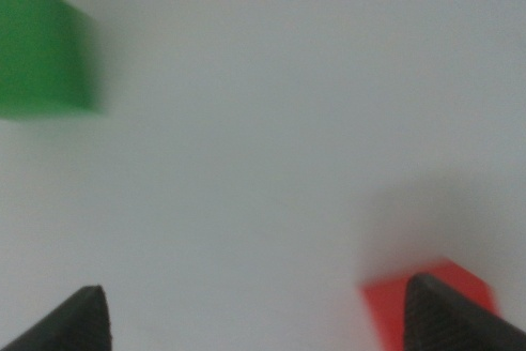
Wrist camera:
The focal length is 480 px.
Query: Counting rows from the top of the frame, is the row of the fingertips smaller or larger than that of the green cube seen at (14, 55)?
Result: Larger.
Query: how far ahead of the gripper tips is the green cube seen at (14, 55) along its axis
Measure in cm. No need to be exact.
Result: 11 centimetres.
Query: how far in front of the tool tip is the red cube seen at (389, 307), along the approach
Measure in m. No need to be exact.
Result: 0.10 metres.
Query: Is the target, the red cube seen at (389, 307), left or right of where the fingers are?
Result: Right.
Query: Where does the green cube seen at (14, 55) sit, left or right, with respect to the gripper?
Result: Left.
